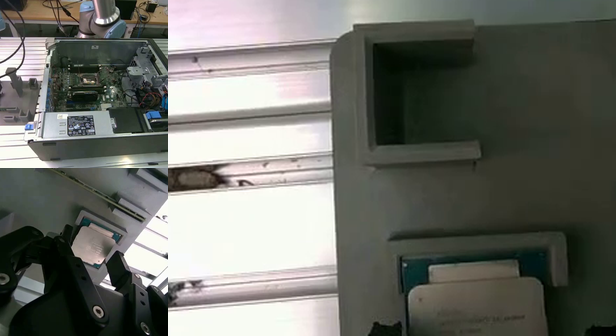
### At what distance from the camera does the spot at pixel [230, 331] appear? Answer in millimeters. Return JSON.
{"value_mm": 191}

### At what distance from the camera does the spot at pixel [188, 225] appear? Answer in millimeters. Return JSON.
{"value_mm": 193}

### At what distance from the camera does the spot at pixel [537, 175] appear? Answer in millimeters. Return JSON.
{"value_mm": 173}

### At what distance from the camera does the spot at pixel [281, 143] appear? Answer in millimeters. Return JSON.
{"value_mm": 190}

